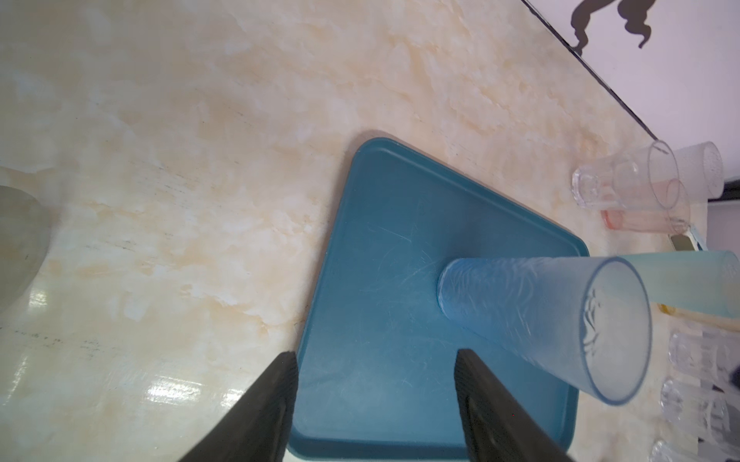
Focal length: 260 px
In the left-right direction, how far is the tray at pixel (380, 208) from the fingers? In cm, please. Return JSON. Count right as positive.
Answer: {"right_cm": 0.9}
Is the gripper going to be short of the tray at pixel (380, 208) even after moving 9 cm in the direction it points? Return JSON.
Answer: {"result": true}
